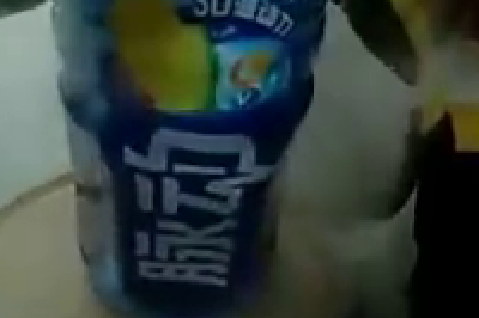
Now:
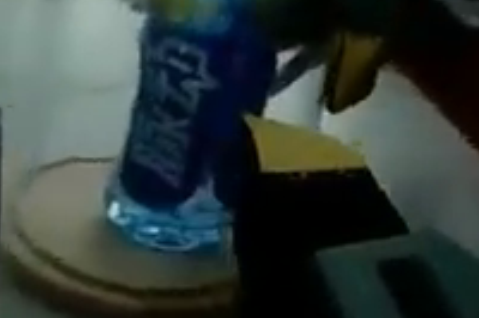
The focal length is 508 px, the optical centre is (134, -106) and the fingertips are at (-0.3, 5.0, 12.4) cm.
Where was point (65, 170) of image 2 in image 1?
[9, 230]
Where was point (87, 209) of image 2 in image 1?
[65, 296]
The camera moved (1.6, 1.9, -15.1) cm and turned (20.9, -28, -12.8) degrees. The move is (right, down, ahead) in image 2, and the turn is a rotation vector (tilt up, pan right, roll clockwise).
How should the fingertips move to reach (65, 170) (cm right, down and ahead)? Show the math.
Same point in image 1: (9, 230)
Lens distortion: noticeable, but triangulation still works here
Corrected for the turn = (9, 230) rotated by (-20.9, 28, 12.8) degrees = (140, 546)
Parallax in y = 546 − 170 = 376 px
Pixels from centre = 546 − (-106) = 652 px
Depth = (focal length × move down − pixels from centre × move ahead) ÷ parallax = (508 × 1.9 − 652 × (-15.1)) ÷ 376 = (965.2 − (-9845.2)) ÷ 376 = 10810.4 ÷ 376 = 28.8 cm
Right of the camera ≈ -4.4 cm
Down from the camera ≈ 17.8 cm
From the fingertips = (right, down, depth) − fingertips = (-4.4, 17.8, 28.8) − (-0.3, 5.0, 12.4) = (-4.1, 12.8, 16.4) cm
Between the fingers? no
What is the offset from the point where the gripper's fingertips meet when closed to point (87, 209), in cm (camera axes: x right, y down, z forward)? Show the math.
Same point in image 1: (65, 296)
Lens distortion: too large to triangulate
Depth ≈ 23.5 cm
Right of the camera ≈ -2.5 cm
Down from the camera ≈ 17.0 cm
From the fingertips = (right, down, depth) − fingertips = (-2.5, 17.0, 23.5) − (-0.3, 5.0, 12.4) = (-2.2, 12.0, 11.1) cm
Between the fingers? no
